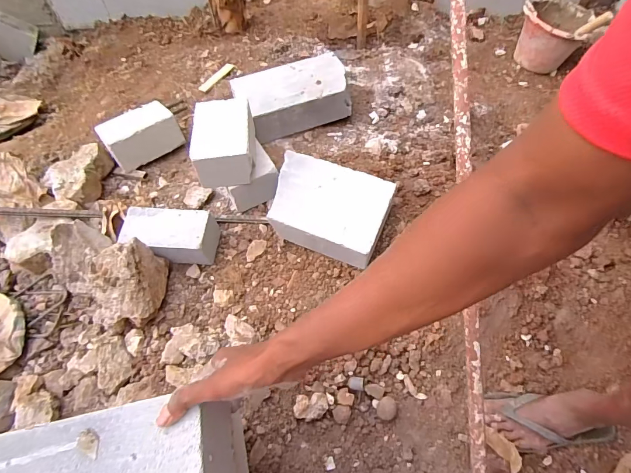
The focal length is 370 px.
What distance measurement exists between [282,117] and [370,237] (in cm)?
44.8

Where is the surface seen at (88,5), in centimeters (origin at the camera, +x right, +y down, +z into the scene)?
(-101.5, -103.4, 164.5)

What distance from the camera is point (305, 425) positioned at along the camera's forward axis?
2.530 ft

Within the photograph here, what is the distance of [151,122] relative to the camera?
1.00m

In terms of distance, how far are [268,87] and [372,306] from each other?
890 millimetres

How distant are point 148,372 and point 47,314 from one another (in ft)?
0.97

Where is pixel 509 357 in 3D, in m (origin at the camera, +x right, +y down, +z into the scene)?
(0.461, 0.288, 0.875)

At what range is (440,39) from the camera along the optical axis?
1.64 m

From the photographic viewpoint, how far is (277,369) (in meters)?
0.36

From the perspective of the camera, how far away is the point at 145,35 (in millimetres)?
1652

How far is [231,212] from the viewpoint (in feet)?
3.09

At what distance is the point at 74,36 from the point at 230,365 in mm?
2001

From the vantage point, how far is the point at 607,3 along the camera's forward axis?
1815mm

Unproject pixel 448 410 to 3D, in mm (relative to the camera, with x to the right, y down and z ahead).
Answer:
(300, 393, 831)

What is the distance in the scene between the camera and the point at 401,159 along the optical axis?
1.04 meters

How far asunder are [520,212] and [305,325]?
0.671ft

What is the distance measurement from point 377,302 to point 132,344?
0.66 meters

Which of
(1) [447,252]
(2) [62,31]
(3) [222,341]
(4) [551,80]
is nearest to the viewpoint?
(1) [447,252]

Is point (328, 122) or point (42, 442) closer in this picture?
point (42, 442)

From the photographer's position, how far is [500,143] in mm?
1269

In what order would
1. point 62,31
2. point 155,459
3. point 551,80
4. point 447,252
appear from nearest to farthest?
point 447,252 < point 155,459 < point 551,80 < point 62,31

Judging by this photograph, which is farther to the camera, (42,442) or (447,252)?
(42,442)
